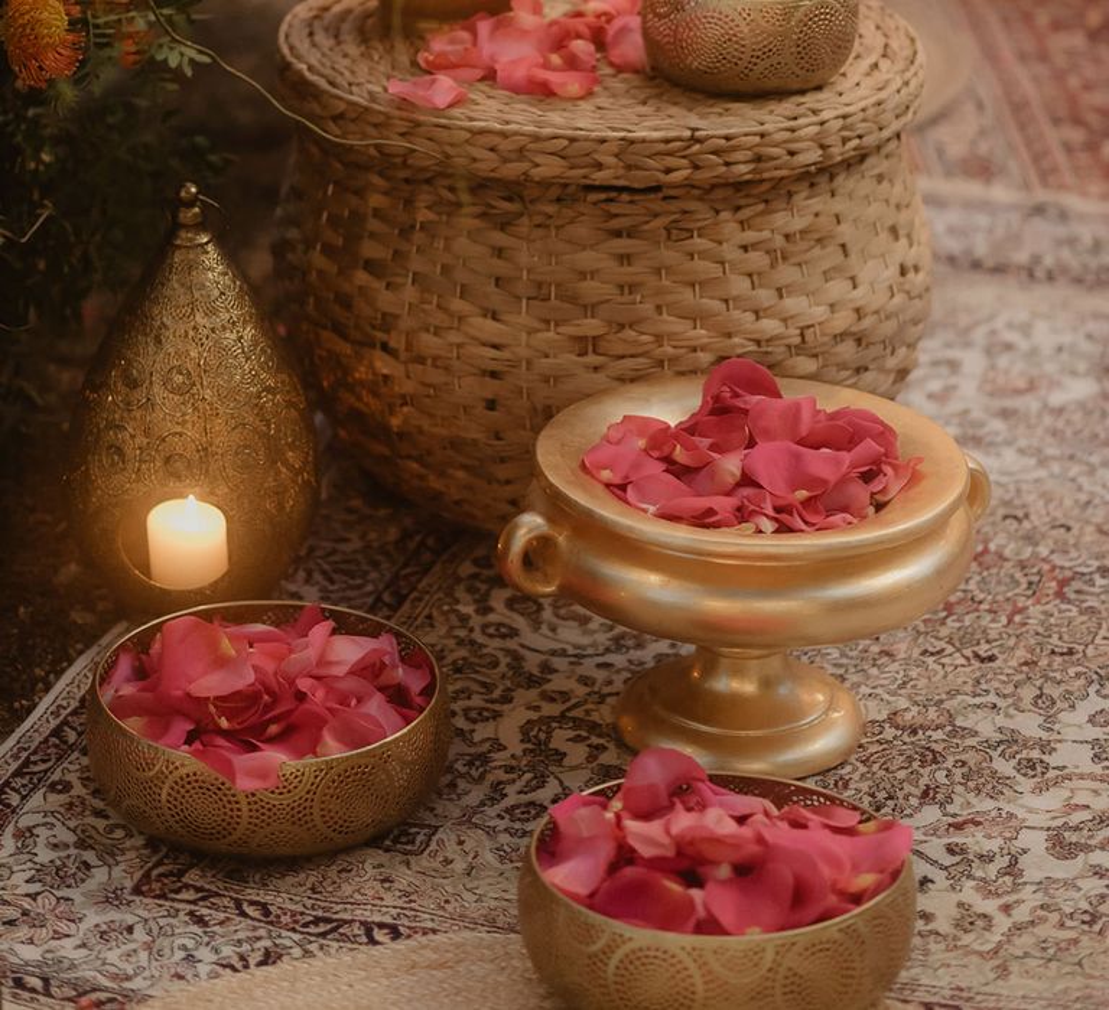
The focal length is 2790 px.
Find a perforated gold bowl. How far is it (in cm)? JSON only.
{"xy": [718, 960], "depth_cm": 155.8}
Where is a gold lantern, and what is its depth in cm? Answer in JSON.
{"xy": [191, 437], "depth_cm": 195.7}
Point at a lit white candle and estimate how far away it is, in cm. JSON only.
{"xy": [186, 543], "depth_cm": 196.1}
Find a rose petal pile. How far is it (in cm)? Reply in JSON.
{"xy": [715, 854], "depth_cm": 159.6}
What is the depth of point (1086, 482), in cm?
234.0
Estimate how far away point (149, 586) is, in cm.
199.2
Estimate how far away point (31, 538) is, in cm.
218.3
